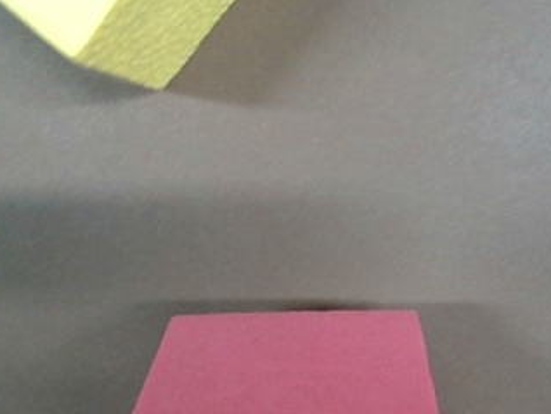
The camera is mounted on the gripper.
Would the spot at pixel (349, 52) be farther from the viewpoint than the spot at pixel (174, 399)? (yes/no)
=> Yes.
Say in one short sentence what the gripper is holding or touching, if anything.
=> No gripper fingers are visible, so I can't tell if it is holding or touching anything.
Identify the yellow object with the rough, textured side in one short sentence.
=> It is a block that looks like foam.
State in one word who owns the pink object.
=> Unknown
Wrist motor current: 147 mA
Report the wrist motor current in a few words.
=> It is 147 mA.
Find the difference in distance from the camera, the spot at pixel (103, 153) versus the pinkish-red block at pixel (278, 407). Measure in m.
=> The spot at pixel (103, 153) sits 0.083 m further back.
